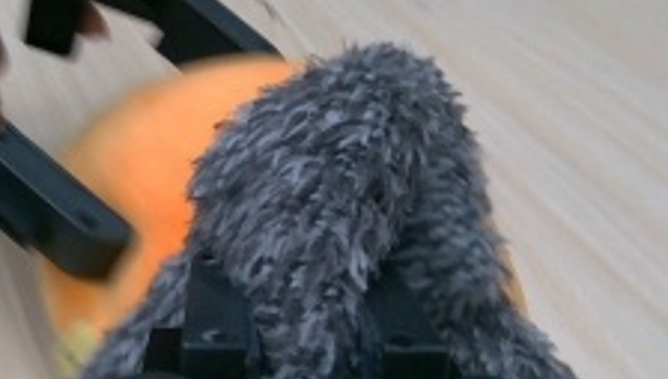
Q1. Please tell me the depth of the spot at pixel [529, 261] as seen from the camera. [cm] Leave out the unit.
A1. 26.1

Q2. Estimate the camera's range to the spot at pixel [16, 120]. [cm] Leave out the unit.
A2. 29.3

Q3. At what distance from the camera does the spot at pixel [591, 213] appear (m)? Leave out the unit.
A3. 0.283

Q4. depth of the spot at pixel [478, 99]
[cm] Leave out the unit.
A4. 33.3

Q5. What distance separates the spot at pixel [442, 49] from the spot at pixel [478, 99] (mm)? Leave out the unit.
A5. 45

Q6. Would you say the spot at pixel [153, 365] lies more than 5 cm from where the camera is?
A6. yes

